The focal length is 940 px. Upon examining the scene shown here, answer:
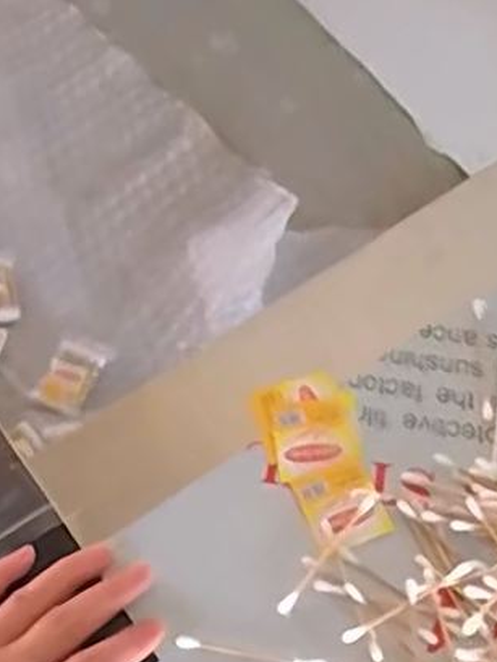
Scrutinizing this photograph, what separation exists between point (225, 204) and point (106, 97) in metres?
0.22

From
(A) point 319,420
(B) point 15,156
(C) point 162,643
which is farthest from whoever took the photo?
(B) point 15,156

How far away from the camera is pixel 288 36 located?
120.3 cm

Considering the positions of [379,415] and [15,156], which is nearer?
[379,415]

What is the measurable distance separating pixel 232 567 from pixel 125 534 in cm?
5.5

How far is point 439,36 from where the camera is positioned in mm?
1172

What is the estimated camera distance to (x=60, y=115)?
3.749 feet

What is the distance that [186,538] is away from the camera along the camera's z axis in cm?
46.0

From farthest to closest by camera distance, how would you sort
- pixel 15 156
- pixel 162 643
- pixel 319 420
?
1. pixel 15 156
2. pixel 319 420
3. pixel 162 643

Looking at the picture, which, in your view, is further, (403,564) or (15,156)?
(15,156)

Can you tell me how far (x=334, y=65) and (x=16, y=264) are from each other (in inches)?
18.01

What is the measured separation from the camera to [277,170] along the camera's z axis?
3.872 ft

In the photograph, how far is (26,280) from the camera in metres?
1.04

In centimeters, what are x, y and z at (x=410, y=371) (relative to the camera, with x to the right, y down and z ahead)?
(8.7, 2.2, 51.2)

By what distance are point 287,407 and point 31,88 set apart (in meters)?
0.79

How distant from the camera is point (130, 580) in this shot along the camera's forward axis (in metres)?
0.44

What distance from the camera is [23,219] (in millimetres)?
1090

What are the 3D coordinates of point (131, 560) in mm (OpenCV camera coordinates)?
(-58, 114, 454)

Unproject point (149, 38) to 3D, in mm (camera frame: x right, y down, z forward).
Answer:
(-126, -367, 1211)

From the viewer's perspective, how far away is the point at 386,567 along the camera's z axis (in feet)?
1.50

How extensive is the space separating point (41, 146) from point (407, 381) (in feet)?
2.45

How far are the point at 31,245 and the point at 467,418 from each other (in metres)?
0.71
